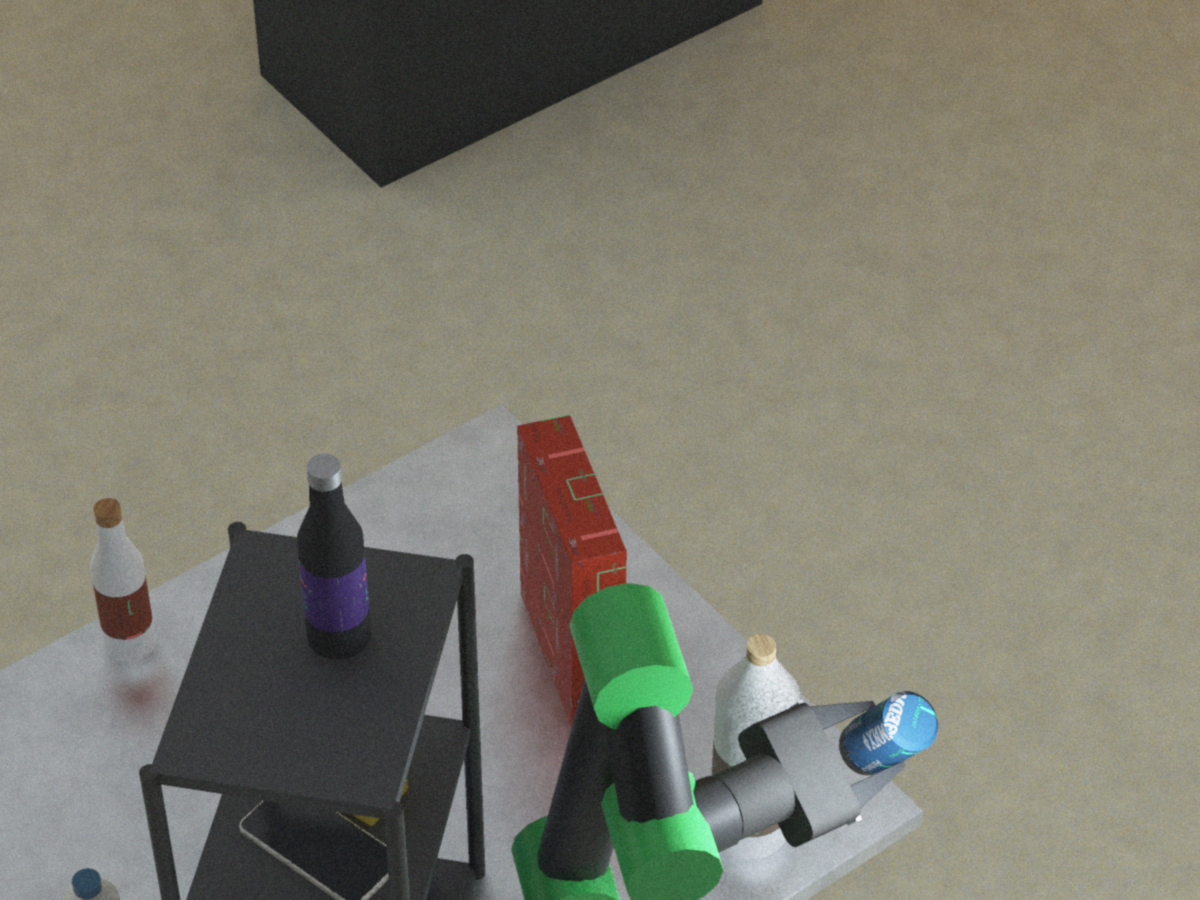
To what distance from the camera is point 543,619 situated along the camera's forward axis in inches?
132.01

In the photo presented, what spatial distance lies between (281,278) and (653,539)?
0.841 meters

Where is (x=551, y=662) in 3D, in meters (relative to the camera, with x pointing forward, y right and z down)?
(3.361, -0.055, 0.243)

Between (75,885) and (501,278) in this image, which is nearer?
(75,885)

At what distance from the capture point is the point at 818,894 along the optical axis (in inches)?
159.06

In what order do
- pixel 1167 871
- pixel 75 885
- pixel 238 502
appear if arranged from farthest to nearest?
pixel 238 502 → pixel 1167 871 → pixel 75 885

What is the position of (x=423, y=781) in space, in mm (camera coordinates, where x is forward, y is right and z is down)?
(2946, -177, 332)

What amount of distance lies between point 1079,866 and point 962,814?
0.585 ft

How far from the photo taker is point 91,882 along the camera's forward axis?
3.032 m

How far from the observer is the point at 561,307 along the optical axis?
4.841m

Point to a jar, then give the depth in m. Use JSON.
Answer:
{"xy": [888, 733], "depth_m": 2.911}

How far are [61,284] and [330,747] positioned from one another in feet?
7.761

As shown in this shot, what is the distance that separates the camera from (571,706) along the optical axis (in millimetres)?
3297

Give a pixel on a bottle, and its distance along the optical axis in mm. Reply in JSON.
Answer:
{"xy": [120, 588], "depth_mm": 3298}

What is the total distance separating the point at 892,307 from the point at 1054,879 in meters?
1.151

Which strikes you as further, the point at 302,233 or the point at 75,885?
the point at 302,233

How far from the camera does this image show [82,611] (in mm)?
4383

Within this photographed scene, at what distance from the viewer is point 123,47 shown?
208.73 inches

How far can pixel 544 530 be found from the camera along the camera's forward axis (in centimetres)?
323.1
